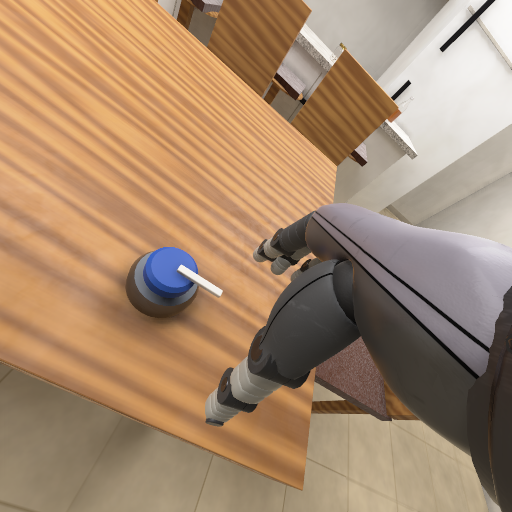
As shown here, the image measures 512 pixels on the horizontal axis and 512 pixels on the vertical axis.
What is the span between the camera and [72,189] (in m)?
0.382

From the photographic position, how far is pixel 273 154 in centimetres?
84.2

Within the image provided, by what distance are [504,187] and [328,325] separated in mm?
4526

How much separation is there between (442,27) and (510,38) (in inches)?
19.09

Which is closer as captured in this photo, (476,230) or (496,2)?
(496,2)

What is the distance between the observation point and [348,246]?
0.260ft

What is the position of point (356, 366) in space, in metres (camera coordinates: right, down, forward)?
(0.429, 0.472, 0.980)

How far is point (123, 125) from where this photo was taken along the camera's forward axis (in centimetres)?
51.1

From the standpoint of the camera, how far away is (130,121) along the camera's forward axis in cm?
52.9

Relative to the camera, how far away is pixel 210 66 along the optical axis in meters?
0.911

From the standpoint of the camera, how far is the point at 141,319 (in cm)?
34.5

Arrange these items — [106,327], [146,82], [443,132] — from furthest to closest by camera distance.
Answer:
1. [443,132]
2. [146,82]
3. [106,327]

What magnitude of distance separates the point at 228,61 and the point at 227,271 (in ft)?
5.385

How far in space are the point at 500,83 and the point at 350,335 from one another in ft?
10.194

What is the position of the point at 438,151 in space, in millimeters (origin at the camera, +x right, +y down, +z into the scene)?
(1881, -1077, 2364)

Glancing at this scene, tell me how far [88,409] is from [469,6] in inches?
132.17

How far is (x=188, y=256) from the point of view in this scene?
35.8 cm

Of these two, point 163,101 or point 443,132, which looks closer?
point 163,101

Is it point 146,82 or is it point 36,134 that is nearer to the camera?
point 36,134

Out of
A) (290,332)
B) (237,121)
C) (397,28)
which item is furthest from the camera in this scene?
(397,28)

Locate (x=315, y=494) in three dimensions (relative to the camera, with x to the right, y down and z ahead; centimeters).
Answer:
(28.6, 114.5, 110.1)

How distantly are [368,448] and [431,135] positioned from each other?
2.752 meters

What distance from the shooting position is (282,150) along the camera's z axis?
2.956 feet
